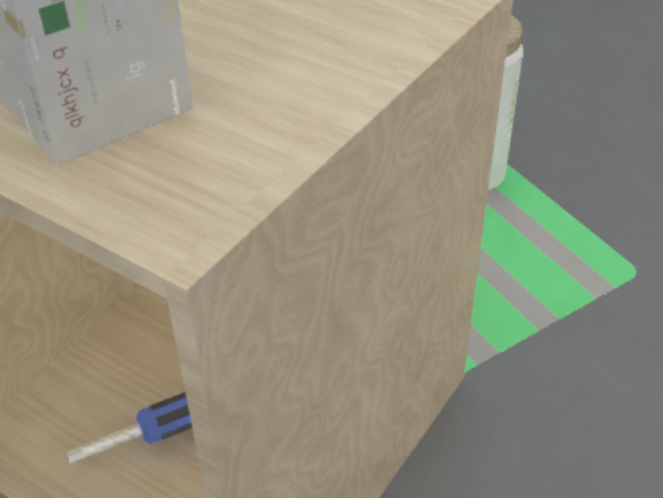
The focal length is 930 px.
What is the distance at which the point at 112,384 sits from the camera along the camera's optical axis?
0.65 metres

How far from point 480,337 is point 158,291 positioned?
408 millimetres

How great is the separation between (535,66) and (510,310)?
34.6 centimetres

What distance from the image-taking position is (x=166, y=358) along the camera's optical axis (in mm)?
664

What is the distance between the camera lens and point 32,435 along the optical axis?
620 mm

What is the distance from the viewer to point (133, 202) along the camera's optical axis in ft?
1.11

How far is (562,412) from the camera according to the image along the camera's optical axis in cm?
63.6

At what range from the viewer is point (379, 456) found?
1.835ft

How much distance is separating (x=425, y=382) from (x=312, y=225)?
0.25 metres

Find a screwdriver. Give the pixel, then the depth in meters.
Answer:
(147,427), 0.597 meters

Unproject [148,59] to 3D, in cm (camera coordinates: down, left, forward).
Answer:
(-7.1, 6.8, 35.1)

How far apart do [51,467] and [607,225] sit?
47.1cm

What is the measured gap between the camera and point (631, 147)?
849 millimetres

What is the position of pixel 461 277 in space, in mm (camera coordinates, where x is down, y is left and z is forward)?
(17, -79, 561)

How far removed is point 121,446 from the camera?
2.008 feet
